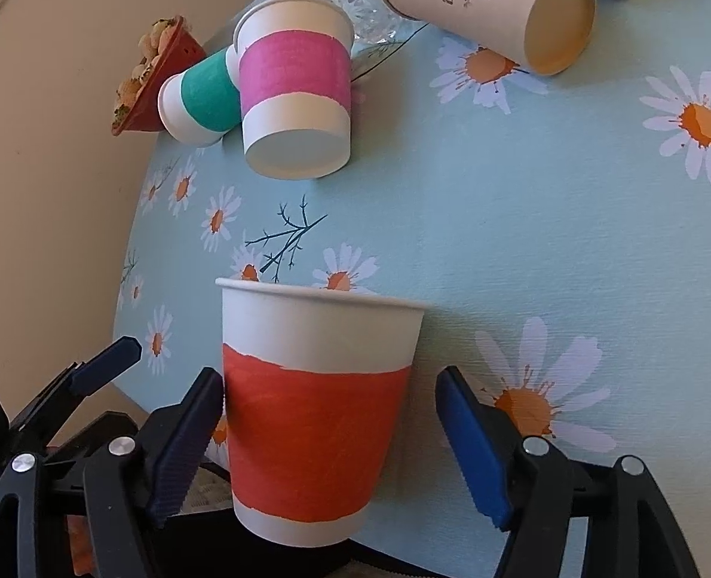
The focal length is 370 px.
Query: Work out how far the spot at (65, 296) is from the camera's viewpoint. Answer in millimeters.
Result: About 543 mm.
Query: Which one is less deep in the scene, the spot at (196, 55) or the spot at (379, 40)?
Result: The spot at (379, 40), I think.
Query: Which is closer to where the photo was taken from, the spot at (586, 398) or the spot at (429, 418)?
Result: The spot at (586, 398) is closer.
